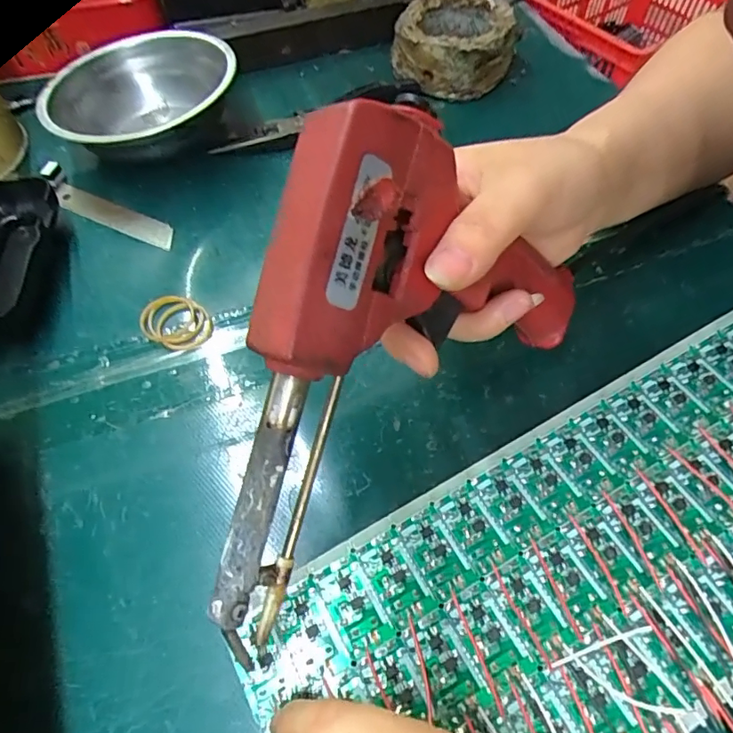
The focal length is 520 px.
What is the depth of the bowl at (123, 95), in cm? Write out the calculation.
Edge pixels: (35, 115), (237, 64)
True span ≈ 13.9 cm
Apparent span = √((237 − 35)² + (115 − 64)²) = 208 px
Depth = focal length × true span ÷ apparent span = 520 × 13.9 ÷ 208 = 34.8 cm
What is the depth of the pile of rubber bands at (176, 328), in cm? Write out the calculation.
Edge pixels: (139, 324), (213, 324)
True span ≈ 4.0 cm
Apparent span = 213 − 139 = 74 px
Depth = focal length × true span ÷ apparent span = 520 × 4.0 ÷ 74 = 28.1 cm
